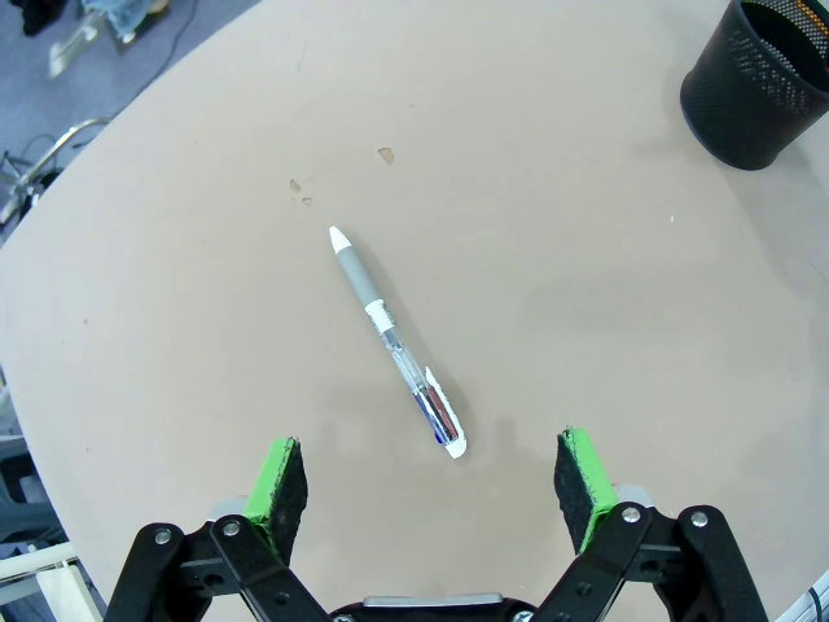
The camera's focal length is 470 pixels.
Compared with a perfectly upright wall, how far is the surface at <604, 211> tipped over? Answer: 90 deg.
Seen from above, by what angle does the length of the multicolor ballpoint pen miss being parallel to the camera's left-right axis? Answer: 60 deg.
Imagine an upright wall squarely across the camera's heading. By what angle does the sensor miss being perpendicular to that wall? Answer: 11 deg.
